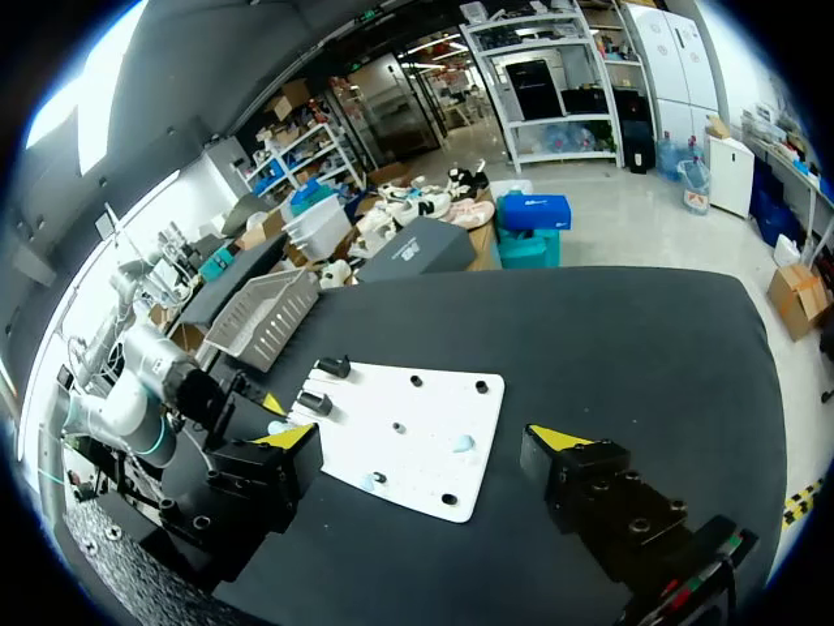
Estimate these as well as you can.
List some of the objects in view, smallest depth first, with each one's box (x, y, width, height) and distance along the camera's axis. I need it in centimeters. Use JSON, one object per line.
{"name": "white board", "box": [288, 363, 216, 160], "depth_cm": 27.3}
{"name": "black plastic part", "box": [298, 391, 34, 25], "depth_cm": 32.1}
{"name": "black plastic part", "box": [317, 355, 34, 25], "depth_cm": 36.1}
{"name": "gray plastic basket", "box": [205, 269, 114, 103], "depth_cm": 67.4}
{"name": "dark gray shoebox", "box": [356, 216, 120, 67], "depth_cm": 80.1}
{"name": "blue shoebox", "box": [502, 194, 69, 37], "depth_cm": 113.7}
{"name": "cardboard box", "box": [236, 209, 48, 41], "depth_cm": 195.6}
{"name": "cardboard box", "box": [367, 162, 43, 24], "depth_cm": 260.4}

